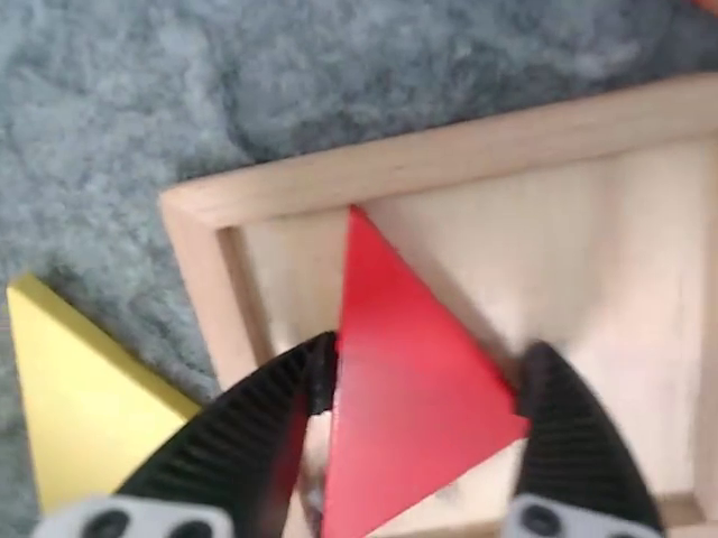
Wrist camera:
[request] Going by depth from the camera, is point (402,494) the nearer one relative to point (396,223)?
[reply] nope
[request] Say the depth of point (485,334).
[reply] about 4.8 inches
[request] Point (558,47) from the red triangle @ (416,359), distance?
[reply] about 2.8 inches
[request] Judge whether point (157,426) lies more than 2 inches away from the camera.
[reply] yep
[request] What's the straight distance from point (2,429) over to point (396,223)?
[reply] about 4.8 inches
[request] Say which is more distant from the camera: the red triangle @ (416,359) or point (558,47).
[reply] the red triangle @ (416,359)
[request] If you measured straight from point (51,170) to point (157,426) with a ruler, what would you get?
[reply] about 2.6 inches
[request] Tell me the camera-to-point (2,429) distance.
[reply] about 5.4 inches
